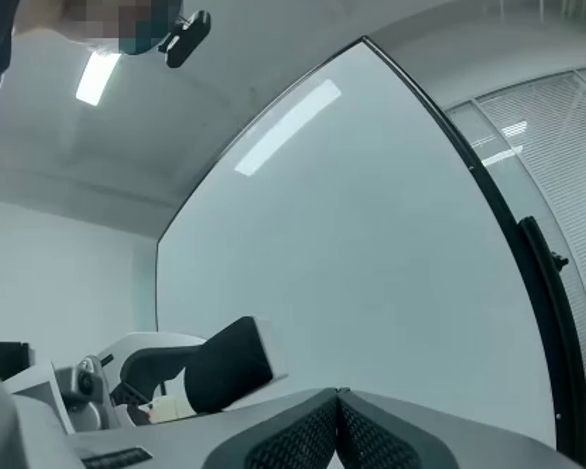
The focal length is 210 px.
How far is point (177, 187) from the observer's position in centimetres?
286.8

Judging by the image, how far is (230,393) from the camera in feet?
0.430

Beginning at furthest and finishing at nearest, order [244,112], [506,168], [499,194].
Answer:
[244,112]
[506,168]
[499,194]

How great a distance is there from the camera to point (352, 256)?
290mm

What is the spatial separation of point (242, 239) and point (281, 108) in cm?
35.5

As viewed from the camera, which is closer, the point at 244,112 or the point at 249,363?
the point at 249,363

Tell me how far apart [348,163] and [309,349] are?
30.4cm

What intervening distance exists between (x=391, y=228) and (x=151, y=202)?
295.9cm

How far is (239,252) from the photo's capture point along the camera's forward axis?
1.599 ft

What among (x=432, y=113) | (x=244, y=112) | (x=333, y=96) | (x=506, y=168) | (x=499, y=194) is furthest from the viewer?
(x=244, y=112)

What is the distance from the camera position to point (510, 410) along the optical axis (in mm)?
99

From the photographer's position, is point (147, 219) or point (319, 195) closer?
point (319, 195)

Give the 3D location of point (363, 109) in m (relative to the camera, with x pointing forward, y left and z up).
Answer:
(0.357, -0.116, 0.230)

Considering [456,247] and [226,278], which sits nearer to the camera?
[456,247]

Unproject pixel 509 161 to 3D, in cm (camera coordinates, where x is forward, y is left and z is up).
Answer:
(90.6, -126.9, 53.2)

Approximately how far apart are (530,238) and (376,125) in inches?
11.05

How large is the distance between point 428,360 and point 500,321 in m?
0.093

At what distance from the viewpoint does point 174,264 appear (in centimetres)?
79.8

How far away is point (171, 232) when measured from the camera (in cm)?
91.4

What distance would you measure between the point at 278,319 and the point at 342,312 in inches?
5.07

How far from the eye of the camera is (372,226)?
28.2cm

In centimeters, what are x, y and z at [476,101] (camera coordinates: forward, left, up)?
(113.5, -125.2, 107.1)

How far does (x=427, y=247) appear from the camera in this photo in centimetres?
22.3
